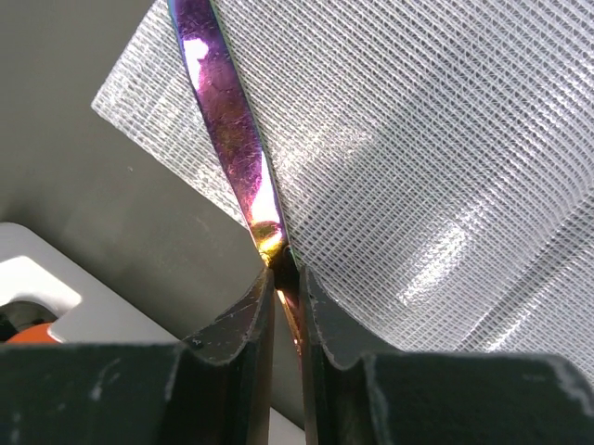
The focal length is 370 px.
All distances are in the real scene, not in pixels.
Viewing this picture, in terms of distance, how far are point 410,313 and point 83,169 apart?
149 mm

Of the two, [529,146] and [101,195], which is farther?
[101,195]

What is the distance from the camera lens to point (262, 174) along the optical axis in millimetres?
139

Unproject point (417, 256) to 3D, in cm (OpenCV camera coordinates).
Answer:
(4.8, 1.2, 14.6)

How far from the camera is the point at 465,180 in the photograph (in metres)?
0.137

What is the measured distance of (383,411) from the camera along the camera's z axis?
32mm

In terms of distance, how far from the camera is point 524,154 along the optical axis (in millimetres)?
132

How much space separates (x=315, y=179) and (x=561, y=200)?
95 millimetres

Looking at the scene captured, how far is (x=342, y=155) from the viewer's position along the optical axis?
5.48 inches

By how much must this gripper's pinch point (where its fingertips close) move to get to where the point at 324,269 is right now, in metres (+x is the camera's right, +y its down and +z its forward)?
(0.015, -0.002, 0.001)

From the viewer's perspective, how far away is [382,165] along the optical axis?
13.9 centimetres

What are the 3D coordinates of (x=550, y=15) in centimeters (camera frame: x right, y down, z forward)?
(8.5, -7.1, 12.1)

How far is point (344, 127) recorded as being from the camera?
0.447 ft

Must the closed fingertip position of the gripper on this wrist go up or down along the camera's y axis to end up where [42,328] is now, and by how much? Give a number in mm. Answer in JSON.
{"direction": "down", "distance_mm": 24}

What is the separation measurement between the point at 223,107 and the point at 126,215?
63mm

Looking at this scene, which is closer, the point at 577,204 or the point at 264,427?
the point at 264,427

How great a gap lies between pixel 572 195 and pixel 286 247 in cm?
11.2

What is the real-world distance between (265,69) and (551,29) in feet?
0.325

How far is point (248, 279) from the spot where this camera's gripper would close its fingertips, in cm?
1.8

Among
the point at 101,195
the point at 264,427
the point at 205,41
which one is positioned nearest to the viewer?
the point at 264,427

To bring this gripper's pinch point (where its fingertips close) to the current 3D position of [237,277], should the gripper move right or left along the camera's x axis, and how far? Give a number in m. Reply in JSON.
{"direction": "left", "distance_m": 0.022}

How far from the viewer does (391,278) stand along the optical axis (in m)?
0.150

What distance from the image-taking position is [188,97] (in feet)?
0.451

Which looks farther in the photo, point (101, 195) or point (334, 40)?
point (101, 195)

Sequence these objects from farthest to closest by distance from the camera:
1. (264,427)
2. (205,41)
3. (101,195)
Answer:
(101,195) > (205,41) > (264,427)

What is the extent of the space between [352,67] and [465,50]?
0.130 feet

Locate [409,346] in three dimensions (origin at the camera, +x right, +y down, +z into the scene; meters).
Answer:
(0.049, 0.052, 0.156)
